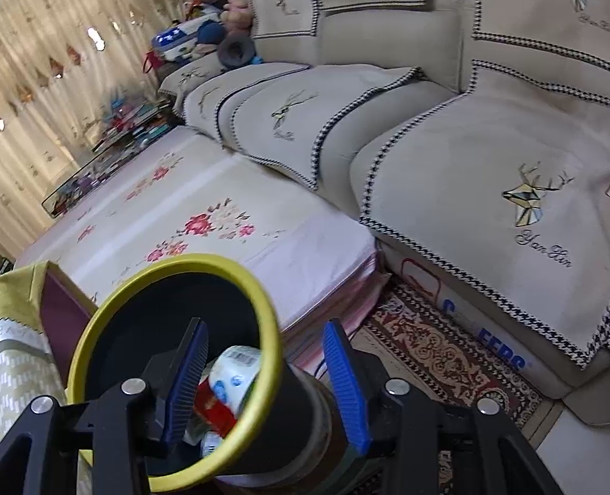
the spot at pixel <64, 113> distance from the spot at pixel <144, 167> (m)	1.14
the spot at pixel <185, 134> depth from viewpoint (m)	1.99
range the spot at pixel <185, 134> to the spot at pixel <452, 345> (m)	2.03
